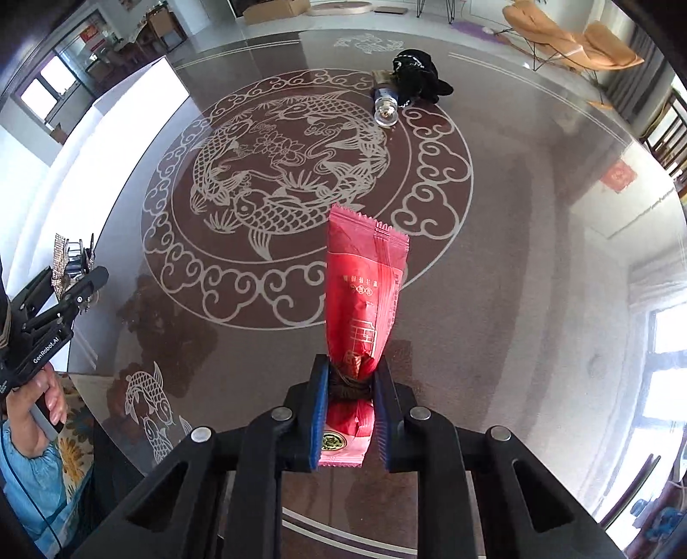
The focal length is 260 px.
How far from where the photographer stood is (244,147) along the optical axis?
23.5cm

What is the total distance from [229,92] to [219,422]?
0.42 meters

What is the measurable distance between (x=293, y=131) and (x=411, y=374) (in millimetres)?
250

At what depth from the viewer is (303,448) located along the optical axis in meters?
0.07

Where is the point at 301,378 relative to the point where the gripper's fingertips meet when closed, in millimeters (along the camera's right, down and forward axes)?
(-33, 21, 46)

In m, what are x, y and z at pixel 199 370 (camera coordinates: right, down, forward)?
(-0.119, 0.060, 0.185)

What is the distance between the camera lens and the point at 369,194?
202 millimetres

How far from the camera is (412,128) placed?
21.5cm

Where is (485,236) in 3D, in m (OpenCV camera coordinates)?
(0.107, -0.046, 0.182)

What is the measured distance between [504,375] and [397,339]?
0.275 ft

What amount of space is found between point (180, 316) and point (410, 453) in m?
0.21

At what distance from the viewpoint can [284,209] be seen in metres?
0.21

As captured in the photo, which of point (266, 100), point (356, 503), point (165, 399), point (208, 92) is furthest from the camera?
point (208, 92)

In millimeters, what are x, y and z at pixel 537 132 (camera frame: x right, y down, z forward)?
(220, -188, 202)

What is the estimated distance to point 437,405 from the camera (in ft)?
0.52

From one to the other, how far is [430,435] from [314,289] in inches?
5.46

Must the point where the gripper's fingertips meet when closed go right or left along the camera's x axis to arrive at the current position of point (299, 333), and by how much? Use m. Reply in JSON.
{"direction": "left", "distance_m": 0.035}

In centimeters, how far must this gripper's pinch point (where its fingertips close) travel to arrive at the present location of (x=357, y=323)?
4.1

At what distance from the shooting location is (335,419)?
4.11 inches

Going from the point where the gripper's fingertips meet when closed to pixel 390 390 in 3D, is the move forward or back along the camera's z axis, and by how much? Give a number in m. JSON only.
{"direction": "back", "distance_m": 0.039}

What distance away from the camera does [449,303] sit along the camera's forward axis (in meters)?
0.17

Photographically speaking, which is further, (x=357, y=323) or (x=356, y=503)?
(x=356, y=503)

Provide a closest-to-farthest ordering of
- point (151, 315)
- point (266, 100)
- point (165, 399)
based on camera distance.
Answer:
point (165, 399), point (151, 315), point (266, 100)

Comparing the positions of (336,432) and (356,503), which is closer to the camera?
(336,432)

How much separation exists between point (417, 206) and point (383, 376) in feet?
0.48

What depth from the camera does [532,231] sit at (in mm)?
178

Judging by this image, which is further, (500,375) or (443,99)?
(443,99)
